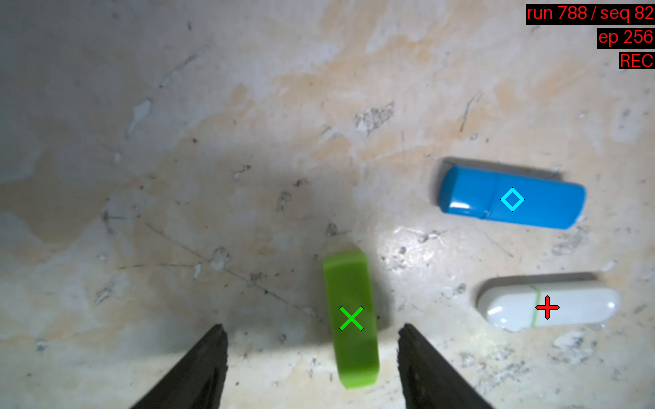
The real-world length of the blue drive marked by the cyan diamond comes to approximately 52mm.
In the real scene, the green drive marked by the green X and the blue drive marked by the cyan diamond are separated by 71mm, point to point.
